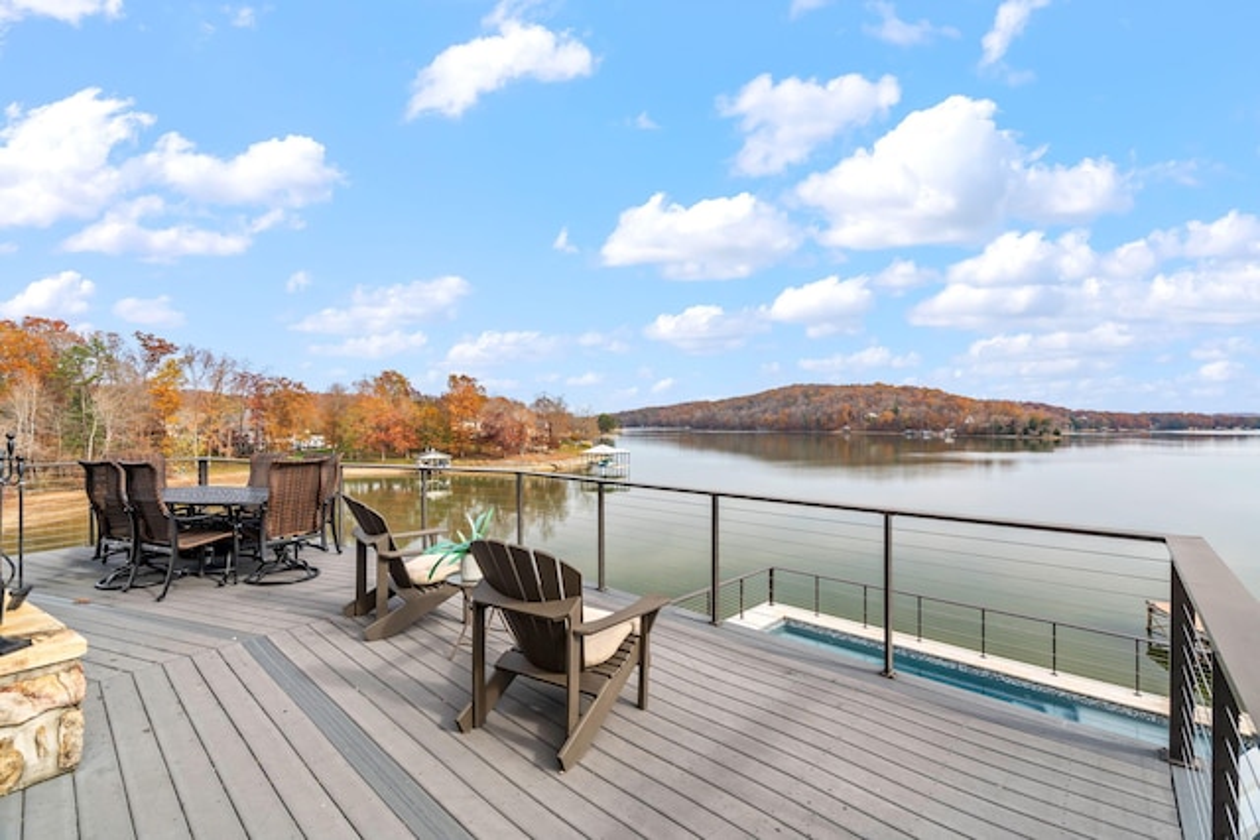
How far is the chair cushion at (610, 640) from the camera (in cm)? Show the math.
Opposite edges: (588, 605), (588, 668)
Real size ≈ 25.1 cm
Size in pixels = 668 − 605 = 63 px
Focal length ≈ 610 px
Depth = focal length × real size ÷ size in pixels = 610 × 25.1 ÷ 63 = 243.0 cm
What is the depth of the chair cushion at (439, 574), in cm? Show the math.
Opposite edges: (405, 569), (460, 568)
Real size ≈ 31.9 cm
Size in pixels = √((460 − 405)² + (569 − 568)²) = 55 px
Depth = focal length × real size ÷ size in pixels = 610 × 31.9 ÷ 55 = 353.8 cm
